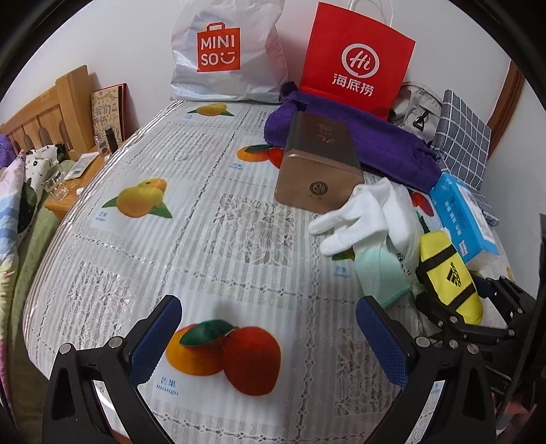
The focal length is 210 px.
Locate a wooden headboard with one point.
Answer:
(44, 106)

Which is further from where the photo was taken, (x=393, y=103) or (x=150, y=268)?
(x=393, y=103)

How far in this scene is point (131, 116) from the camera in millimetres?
533

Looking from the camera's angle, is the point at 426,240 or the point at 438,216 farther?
the point at 438,216

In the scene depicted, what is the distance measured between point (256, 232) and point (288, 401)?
146mm

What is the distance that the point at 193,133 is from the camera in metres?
0.281

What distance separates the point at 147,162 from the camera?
0.757 ft

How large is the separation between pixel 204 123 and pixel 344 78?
313 millimetres

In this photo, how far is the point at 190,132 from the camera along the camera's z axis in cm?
28.0

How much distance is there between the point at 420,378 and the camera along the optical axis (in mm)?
44

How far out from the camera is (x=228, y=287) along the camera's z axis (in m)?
0.160

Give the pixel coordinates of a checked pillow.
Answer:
(464, 137)

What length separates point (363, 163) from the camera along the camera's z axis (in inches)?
11.80

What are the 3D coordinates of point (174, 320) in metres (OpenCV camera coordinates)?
(-0.050, 0.044, 0.096)

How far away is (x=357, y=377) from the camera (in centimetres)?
13.0

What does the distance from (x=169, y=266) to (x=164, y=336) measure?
88mm

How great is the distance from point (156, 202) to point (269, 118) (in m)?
0.194

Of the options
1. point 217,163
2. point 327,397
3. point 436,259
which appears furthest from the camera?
point 217,163

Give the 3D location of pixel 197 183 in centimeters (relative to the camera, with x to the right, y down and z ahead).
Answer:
(-8.1, -6.0, 22.0)
